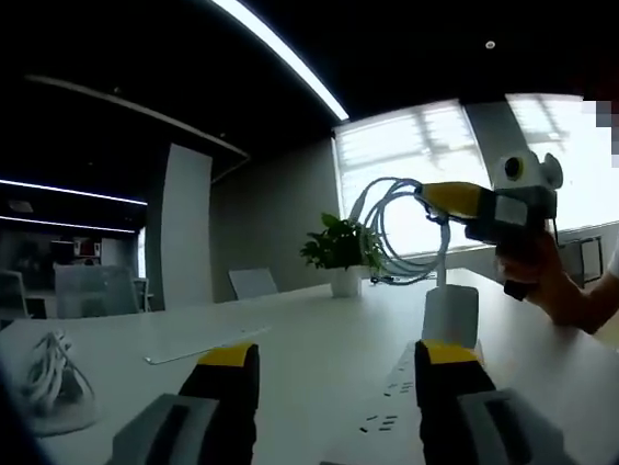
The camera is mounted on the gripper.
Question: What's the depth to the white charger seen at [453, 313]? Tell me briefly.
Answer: The white charger seen at [453, 313] has a depth from the camera of 13.2 cm.

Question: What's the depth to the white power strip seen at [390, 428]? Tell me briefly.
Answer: The white power strip seen at [390, 428] has a depth from the camera of 11.5 cm.

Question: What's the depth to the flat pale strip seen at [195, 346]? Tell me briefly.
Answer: The flat pale strip seen at [195, 346] has a depth from the camera of 37.5 cm.

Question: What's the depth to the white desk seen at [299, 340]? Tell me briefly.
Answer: The white desk seen at [299, 340] has a depth from the camera of 41.3 cm.

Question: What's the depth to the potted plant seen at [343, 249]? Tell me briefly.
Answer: The potted plant seen at [343, 249] has a depth from the camera of 99.7 cm.

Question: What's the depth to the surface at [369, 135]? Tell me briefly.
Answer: The surface at [369, 135] has a depth from the camera of 276.3 cm.

